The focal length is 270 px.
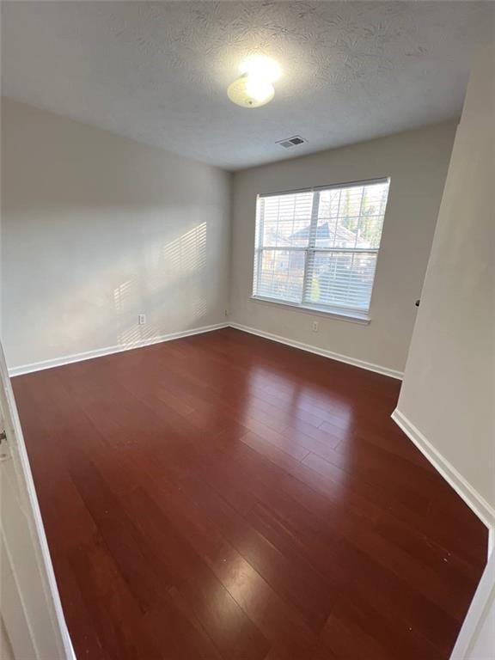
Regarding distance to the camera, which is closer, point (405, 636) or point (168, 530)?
point (405, 636)

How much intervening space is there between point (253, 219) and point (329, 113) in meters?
1.82

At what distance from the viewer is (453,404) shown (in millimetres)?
1667

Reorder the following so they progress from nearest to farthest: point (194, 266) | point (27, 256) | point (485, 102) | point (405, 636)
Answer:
point (405, 636) < point (485, 102) < point (27, 256) < point (194, 266)

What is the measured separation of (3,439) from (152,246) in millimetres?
3111

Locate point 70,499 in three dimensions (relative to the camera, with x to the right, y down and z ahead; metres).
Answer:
(-0.92, 0.88, 1.41)

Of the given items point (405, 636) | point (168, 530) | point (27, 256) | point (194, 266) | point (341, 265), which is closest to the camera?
point (405, 636)

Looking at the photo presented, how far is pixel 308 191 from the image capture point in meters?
3.36

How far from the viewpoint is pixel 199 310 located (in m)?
4.19

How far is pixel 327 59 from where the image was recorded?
5.47 feet

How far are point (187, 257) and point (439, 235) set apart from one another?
2937 millimetres

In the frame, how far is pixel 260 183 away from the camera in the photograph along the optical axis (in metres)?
3.81

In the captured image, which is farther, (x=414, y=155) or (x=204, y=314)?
(x=204, y=314)

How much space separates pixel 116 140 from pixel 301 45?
7.19 ft

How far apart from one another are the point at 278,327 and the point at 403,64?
9.33 feet

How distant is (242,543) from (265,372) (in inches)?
72.4

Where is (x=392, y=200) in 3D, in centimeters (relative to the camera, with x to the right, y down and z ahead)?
(147, -131, 276)

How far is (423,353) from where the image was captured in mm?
1995

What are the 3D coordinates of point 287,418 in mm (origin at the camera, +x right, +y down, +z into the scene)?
(323, 712, 2195)

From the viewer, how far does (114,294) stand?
3213mm

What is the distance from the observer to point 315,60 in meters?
1.67

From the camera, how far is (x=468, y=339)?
1.58 metres

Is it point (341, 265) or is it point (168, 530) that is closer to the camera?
point (168, 530)
